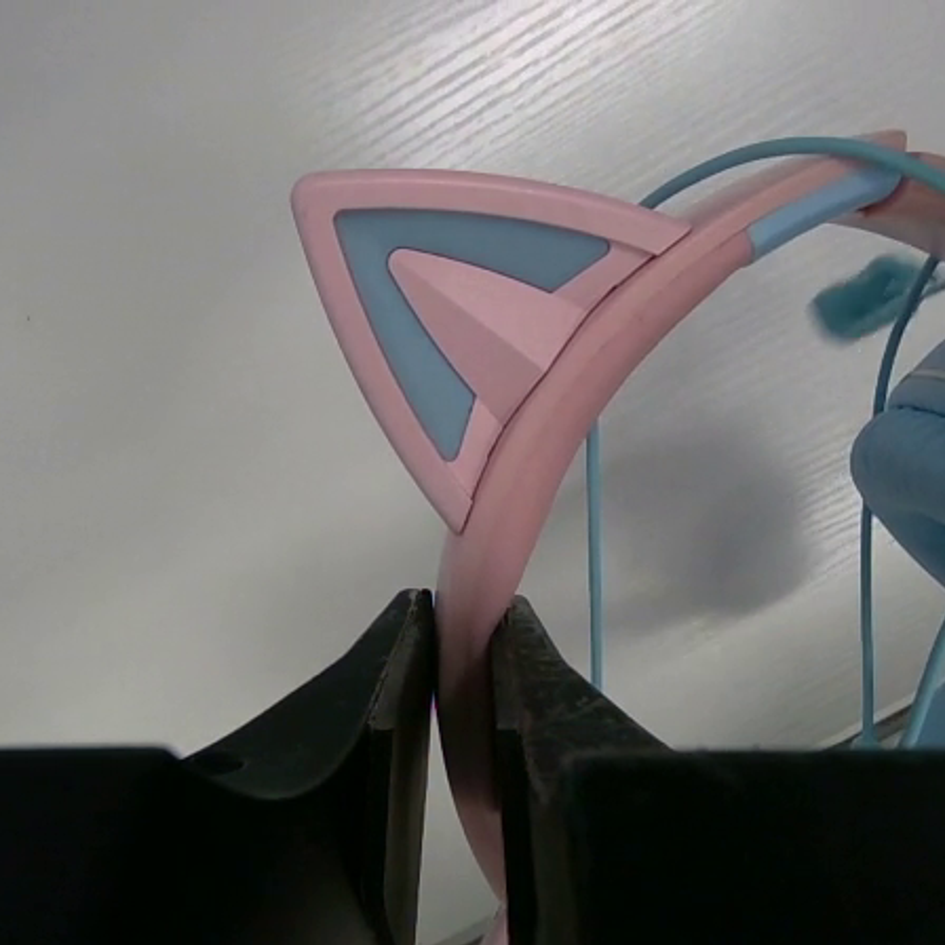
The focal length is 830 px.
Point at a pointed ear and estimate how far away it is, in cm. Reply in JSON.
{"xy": [458, 279], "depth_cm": 11.1}
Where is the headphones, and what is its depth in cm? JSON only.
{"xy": [496, 304], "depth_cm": 11.2}
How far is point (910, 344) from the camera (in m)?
0.287
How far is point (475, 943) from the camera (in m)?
0.325
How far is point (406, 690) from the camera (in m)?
0.103
